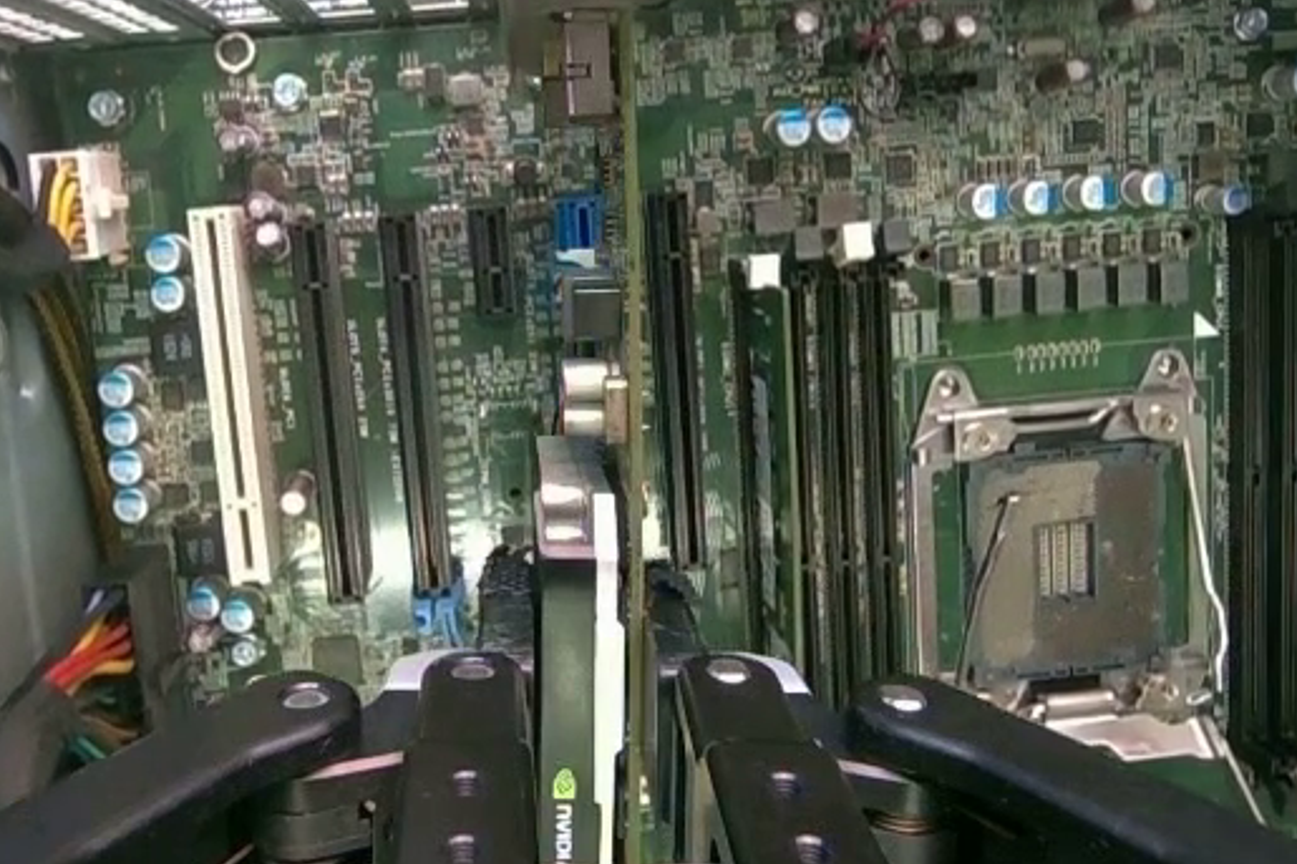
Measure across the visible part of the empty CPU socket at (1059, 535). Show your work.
Physical span ≈ 7.2 cm
Opposite edges: (1059, 399), (1059, 678)
Span in the image = 678 - 399 = 279 px
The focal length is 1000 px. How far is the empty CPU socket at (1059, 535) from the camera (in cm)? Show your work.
Distance from the camera = focal length · physical span / span in the image = 1000 · 7.2 / 279 = 25.8 cm
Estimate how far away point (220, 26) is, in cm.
21.6
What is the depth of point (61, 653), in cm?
19.7
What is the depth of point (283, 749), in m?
0.09
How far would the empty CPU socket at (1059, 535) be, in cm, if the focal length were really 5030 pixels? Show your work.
Distance from the camera = focal length · physical span / span in the image = 5030 · 7.2 / 279 = 129.8 cm
